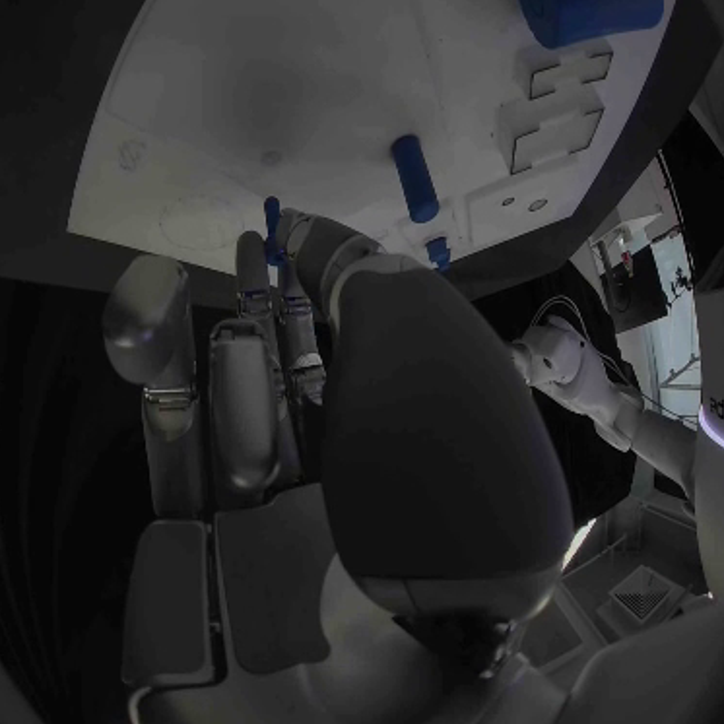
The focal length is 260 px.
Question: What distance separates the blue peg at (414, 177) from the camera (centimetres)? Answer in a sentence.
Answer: The blue peg at (414, 177) lies at roughly 11.5 cm from the camera.

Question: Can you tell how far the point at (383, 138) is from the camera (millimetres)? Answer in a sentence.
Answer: Measured from the camera, the point at (383, 138) is 114 mm away.

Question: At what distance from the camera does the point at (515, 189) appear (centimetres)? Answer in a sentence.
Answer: In camera coordinates, the point at (515, 189) has a depth of 18.9 cm.

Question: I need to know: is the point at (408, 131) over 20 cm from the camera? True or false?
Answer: False.

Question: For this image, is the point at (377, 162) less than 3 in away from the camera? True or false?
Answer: False.

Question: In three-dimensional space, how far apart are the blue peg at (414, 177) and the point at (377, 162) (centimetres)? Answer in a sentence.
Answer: Taking depth into account, the blue peg at (414, 177) and the point at (377, 162) are 2.9 cm apart.

